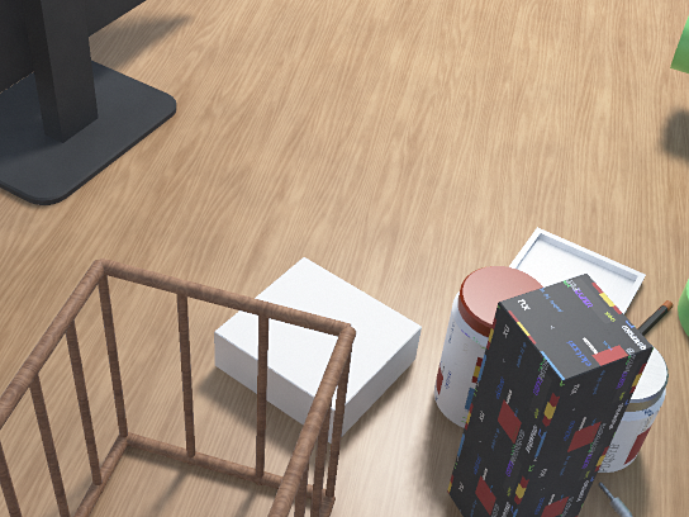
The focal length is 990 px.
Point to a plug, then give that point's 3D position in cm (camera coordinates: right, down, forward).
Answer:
(618, 506), at (21.4, 19.4, 76.8)

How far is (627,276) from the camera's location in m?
0.962

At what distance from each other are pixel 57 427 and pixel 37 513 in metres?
0.078

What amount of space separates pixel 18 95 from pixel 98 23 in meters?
0.126

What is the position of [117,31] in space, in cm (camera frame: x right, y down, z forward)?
(-27.8, -27.8, 121.3)

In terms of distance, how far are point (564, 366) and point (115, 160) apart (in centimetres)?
60.2

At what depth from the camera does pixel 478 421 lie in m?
0.693

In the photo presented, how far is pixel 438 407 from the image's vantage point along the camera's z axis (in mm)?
827

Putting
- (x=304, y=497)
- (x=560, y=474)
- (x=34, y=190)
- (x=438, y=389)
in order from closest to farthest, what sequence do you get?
1. (x=304, y=497)
2. (x=560, y=474)
3. (x=438, y=389)
4. (x=34, y=190)

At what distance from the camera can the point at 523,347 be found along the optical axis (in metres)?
0.610

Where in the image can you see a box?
[543, 413]

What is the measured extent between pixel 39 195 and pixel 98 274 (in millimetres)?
370

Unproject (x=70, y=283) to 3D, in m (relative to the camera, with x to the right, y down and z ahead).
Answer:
(-0.251, 0.023, 0.906)

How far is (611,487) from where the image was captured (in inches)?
31.09

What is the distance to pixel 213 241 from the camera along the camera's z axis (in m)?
0.959

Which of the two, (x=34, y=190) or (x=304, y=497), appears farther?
(x=34, y=190)

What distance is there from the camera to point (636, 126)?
1.153 m

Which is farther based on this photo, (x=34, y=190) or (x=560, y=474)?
(x=34, y=190)

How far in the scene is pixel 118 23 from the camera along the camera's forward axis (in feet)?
4.020
